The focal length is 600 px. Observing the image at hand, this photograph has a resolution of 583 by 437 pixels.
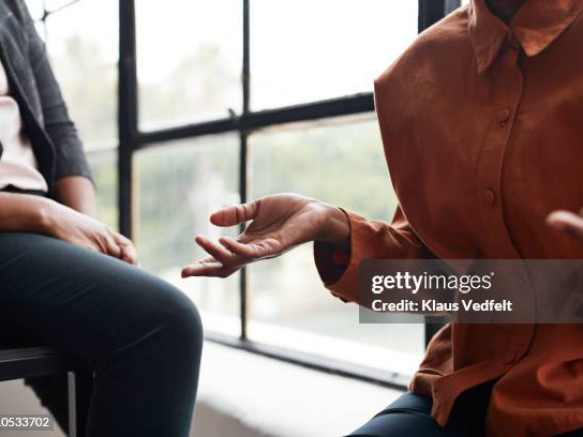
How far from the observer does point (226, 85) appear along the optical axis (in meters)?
2.05

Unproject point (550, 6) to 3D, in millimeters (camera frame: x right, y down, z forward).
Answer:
(301, -246, 695)

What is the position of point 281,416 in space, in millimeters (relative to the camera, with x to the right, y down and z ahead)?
(-22, 435, 1326)

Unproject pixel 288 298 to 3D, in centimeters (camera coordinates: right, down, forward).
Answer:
(-2, 71, 537)

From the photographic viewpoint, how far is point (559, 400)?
2.26 feet

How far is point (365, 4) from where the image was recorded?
5.04 feet

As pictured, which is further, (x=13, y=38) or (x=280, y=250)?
(x=13, y=38)

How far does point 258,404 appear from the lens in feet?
4.62

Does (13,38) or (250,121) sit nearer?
(13,38)

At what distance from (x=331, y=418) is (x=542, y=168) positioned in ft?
2.53

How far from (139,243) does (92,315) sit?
145cm

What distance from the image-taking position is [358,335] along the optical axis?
2.60m

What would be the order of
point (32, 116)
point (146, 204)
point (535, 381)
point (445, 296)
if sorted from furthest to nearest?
point (146, 204) > point (32, 116) > point (445, 296) > point (535, 381)

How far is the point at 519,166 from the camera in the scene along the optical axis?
0.72 metres

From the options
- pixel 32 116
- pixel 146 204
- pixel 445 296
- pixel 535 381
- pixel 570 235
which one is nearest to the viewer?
pixel 570 235

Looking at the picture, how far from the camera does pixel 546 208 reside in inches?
28.1

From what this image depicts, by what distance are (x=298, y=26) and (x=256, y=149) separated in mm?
379

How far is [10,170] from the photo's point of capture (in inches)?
48.1

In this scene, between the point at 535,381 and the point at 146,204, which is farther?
the point at 146,204

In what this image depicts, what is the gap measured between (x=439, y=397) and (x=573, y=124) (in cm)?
37

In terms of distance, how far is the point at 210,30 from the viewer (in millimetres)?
2088

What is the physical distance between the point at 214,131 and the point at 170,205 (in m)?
1.70

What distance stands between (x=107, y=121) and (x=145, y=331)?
9.74ft
